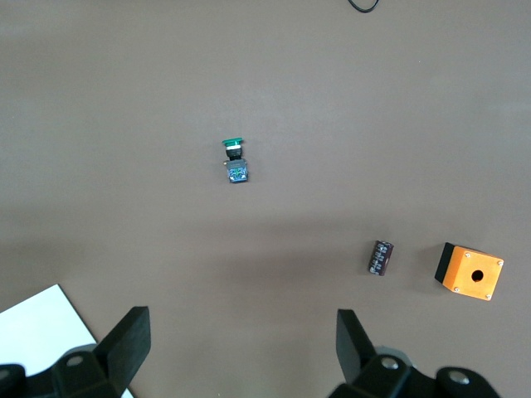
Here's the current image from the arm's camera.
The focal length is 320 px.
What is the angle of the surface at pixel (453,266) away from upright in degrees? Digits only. 0
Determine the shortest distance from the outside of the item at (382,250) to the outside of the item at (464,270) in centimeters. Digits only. 10.0
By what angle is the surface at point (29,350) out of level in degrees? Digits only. 75
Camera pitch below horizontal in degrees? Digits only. 83
